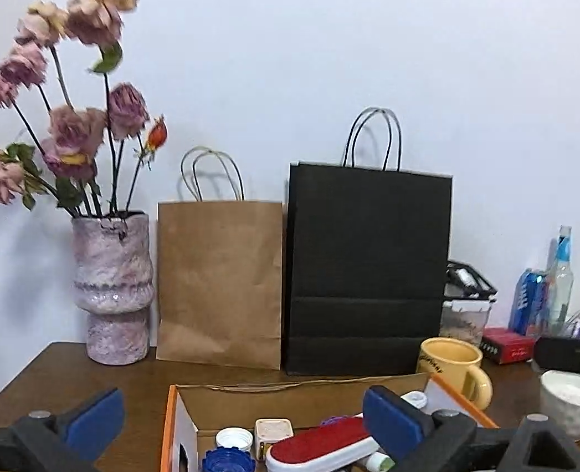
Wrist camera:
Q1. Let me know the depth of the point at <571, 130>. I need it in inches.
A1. The camera is 29.7 inches from the point at <571, 130>.

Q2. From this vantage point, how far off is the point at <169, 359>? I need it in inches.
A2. About 25.3 inches from the camera.

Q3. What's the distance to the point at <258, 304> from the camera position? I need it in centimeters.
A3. Close to 64.6 centimeters.

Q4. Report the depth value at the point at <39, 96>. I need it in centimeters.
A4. I'd estimate 62.6 centimeters.

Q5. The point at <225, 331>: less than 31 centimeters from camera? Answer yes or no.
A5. no

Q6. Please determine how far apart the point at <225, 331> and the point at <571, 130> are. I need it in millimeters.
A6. Estimated: 853 millimeters.

